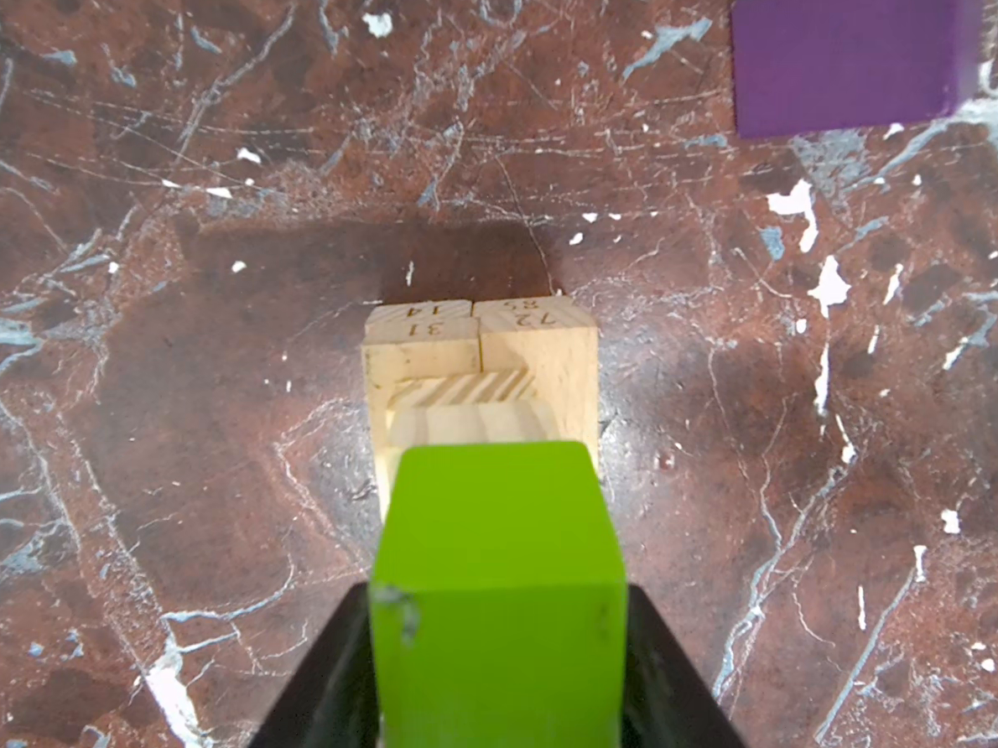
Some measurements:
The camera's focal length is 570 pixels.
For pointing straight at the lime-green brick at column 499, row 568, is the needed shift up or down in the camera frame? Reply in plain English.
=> Nudge it up.
